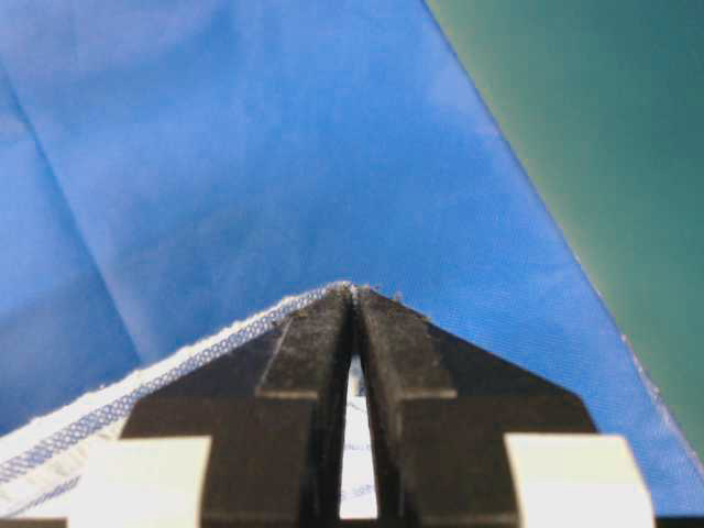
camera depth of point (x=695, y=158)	31.6 cm
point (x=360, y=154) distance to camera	30.4 cm
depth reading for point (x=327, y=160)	30.2 cm
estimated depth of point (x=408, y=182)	30.1 cm
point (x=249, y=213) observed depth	29.2 cm
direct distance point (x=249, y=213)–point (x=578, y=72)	16.4 cm
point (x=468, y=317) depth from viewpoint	28.5 cm
